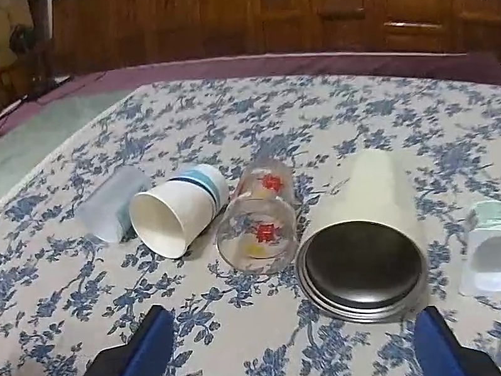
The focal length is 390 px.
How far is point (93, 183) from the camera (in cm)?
50.1
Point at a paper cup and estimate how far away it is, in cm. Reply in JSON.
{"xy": [171, 213], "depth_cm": 33.8}
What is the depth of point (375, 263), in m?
0.292
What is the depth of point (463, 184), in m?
0.400
